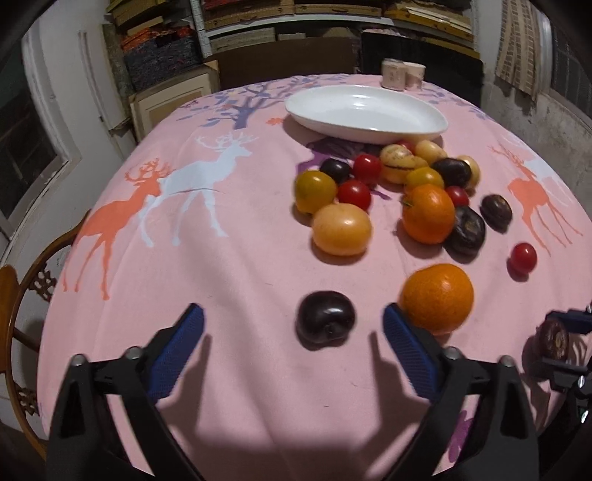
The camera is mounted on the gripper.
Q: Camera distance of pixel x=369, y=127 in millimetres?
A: 291 mm.
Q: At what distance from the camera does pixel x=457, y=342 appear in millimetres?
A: 108 mm.
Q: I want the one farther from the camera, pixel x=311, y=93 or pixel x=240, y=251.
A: Pixel x=311, y=93.
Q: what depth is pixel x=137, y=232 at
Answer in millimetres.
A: 201 mm.
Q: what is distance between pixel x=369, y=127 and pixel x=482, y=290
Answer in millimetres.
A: 267 mm.
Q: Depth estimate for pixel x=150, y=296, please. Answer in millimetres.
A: 153 mm.
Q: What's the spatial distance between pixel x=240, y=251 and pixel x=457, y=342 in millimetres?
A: 170 mm.
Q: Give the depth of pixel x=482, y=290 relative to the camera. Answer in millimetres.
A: 127 mm.
